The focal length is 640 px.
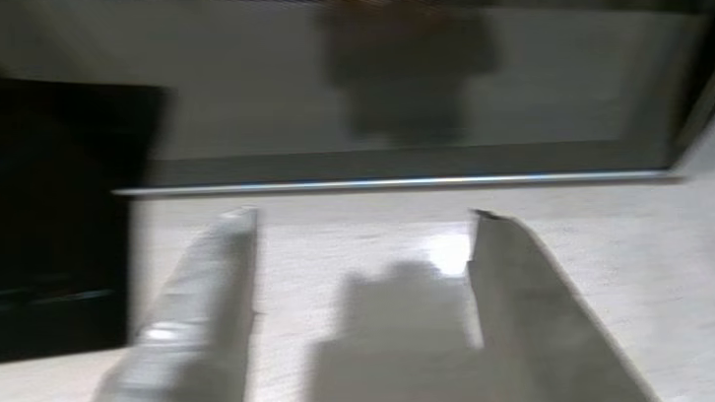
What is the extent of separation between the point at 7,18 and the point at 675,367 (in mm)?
405

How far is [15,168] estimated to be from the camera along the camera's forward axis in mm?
522

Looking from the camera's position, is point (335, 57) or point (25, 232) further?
point (25, 232)

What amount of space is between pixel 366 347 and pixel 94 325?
0.205 metres

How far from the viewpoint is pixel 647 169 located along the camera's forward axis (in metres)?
0.408

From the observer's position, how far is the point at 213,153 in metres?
0.421

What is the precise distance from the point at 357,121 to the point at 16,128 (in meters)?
0.327

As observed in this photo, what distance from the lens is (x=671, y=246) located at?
40.5 cm

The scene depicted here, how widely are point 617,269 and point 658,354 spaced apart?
0.183 ft

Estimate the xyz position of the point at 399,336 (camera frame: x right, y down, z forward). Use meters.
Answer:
(0.026, 0.089, 0.412)

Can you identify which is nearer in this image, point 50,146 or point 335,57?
point 335,57

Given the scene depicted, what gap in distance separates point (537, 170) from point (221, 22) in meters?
0.221

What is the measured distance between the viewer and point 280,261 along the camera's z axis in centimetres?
44.7

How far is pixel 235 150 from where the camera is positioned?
1.382 ft

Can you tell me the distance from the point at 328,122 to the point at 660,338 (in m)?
0.238

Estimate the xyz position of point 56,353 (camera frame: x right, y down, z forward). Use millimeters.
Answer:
(-226, 113, 449)

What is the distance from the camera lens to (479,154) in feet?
1.396

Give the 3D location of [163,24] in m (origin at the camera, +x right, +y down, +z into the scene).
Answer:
(-0.097, -0.087, 0.318)

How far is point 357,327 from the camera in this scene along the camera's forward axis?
1.374 ft

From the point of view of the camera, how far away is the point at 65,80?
344mm
